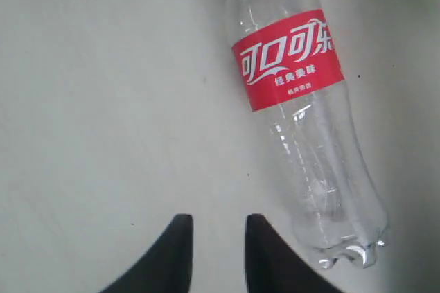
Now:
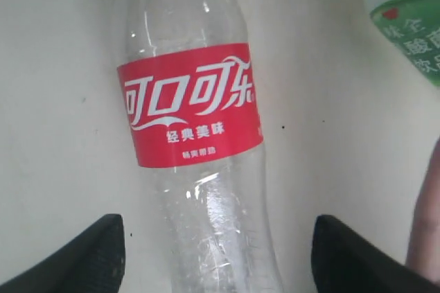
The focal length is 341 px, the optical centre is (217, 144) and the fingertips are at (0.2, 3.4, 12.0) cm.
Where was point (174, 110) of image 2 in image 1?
[279, 62]
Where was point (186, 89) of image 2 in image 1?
[285, 46]
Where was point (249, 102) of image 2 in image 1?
[330, 49]
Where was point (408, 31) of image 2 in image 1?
out of view
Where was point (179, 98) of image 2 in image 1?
[281, 52]
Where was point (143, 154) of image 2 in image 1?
[258, 100]
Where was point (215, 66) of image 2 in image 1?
[303, 27]
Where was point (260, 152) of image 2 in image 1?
[343, 88]
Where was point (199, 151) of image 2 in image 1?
[300, 87]
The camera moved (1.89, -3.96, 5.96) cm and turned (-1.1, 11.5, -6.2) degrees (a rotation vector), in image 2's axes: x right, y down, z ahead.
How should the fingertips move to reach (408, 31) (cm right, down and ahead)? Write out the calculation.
In image 1: out of view, so can't triangulate
Estimated depth: about 16.5 cm
Right of the camera: about 9.1 cm
Down from the camera: about -5.4 cm
Offset = (right, down, depth) - fingertips = (9.1, -5.4, 16.5) - (0.2, 3.4, 12.0) = (8.9, -8.8, 4.5) cm
Between the fingers? no
